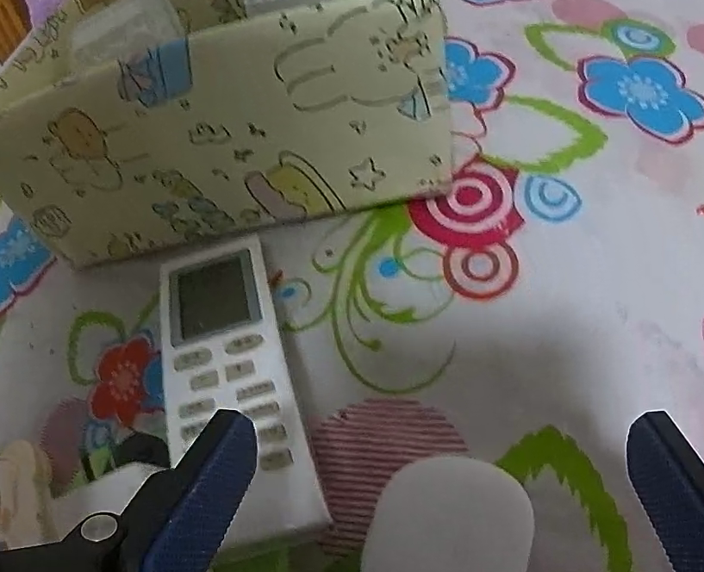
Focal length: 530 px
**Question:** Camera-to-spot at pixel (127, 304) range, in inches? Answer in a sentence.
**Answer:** The spot at pixel (127, 304) appears at a camera distance of 9.1 inches.

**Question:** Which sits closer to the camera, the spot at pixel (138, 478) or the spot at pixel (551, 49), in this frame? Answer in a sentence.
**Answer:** For the spot at pixel (138, 478) versus the spot at pixel (551, 49), closer to the camera is the spot at pixel (138, 478).

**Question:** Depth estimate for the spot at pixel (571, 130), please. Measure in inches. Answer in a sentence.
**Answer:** The distance from the camera to the spot at pixel (571, 130) comes out to 9.3 inches.

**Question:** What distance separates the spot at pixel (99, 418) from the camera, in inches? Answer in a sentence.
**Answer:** Relative to the camera, the spot at pixel (99, 418) sits at a depth of 7.9 inches.

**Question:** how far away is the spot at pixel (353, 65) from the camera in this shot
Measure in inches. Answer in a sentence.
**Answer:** From where the picture was taken, the spot at pixel (353, 65) is about 6.5 inches away.

